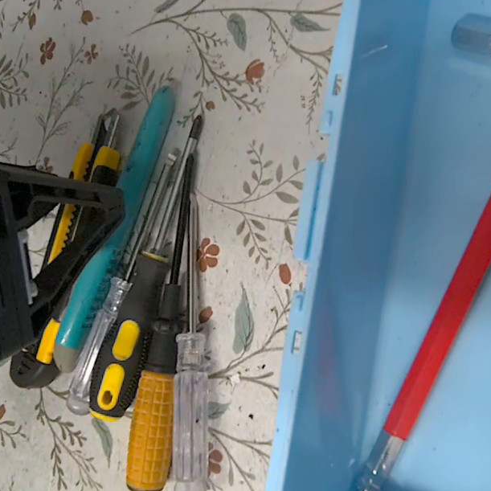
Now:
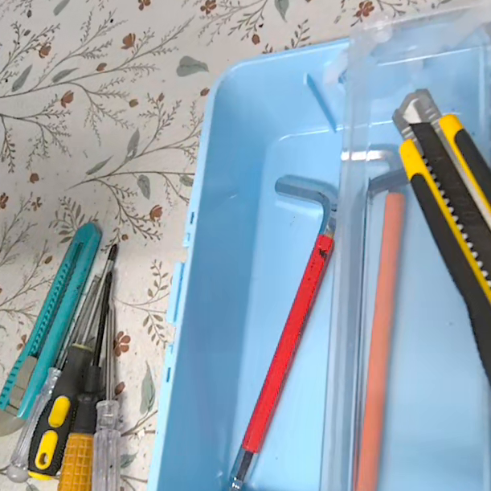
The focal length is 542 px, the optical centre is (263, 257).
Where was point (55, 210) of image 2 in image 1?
[115, 63]
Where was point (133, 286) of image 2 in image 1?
[223, 177]
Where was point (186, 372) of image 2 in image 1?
[321, 337]
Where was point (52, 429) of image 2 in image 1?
[118, 362]
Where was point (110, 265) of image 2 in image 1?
[191, 145]
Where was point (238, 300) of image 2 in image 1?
[386, 215]
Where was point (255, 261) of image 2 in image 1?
[411, 153]
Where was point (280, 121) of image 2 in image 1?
out of view
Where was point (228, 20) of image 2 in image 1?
out of view
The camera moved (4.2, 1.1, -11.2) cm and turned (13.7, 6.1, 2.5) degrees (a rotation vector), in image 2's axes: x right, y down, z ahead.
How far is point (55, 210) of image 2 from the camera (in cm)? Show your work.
Match in image 1: (115, 63)
Lens distortion: small, but non-square pixels can throw off triangulation
Depth ~ 45.5 cm
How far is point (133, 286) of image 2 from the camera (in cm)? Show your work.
Match in image 1: (223, 177)
Lens distortion: small, but non-square pixels can throw off triangulation
Depth ~ 39.5 cm
